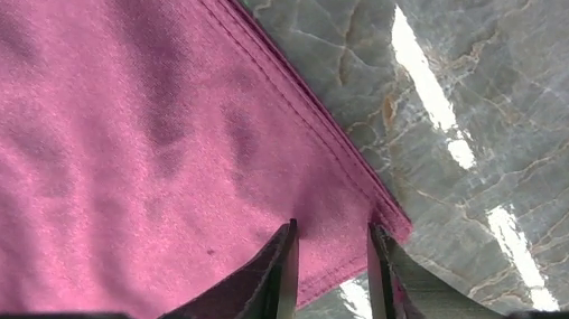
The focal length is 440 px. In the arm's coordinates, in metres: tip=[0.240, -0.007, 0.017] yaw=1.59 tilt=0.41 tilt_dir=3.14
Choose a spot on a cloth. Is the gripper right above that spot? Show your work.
Cloth: at (155, 138)
Where the gripper would land: (332, 222)
Error right in the image ~ -0.056 m
Error up in the image ~ 0.033 m
Image right, in the arm's axes = (cos(yaw), sin(yaw)) = (cos(1.59), sin(1.59)) = (-0.019, 1.000)
Image up, in the arm's axes = (-sin(yaw), cos(yaw)) = (-1.000, -0.019)
Move = error right * image right + error up * image up = -0.056 * (-0.019, 1.000) + 0.033 * (-1.000, -0.019) = (-0.032, -0.057) m
Target = tip + move = (0.240, -0.007) + (-0.032, -0.057) = (0.208, -0.064) m
Length of the move = sqrt((-0.032)**2 + (-0.057)**2) = 0.065 m
Lined up (within 0.02 m)? 0.065 >= 0.02, so no
